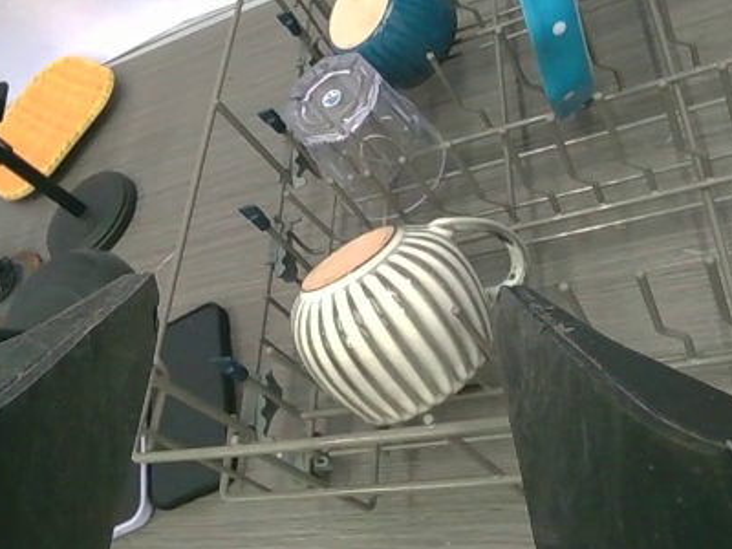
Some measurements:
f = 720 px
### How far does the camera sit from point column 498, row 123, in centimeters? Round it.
52 centimeters.

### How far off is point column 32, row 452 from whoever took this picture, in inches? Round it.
4 inches.

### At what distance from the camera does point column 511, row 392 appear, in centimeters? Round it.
14 centimeters.

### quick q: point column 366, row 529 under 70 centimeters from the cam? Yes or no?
Yes.

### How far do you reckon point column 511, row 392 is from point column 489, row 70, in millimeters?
452 millimeters.

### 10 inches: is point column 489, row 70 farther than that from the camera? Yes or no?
Yes.

